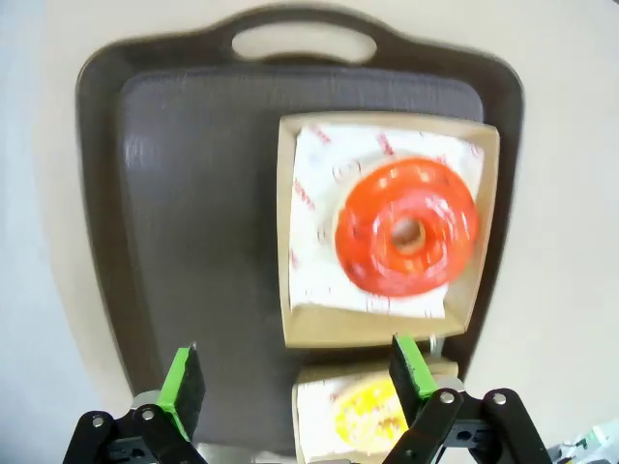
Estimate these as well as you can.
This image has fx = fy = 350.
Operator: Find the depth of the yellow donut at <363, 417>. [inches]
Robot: 10 inches
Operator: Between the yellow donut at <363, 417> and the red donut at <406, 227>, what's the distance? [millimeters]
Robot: 163 millimeters
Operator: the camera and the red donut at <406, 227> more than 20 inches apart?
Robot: no
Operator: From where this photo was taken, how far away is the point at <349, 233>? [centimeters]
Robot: 20 centimeters
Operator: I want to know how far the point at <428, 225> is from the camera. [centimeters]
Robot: 20 centimeters
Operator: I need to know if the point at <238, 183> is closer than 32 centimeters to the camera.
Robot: yes
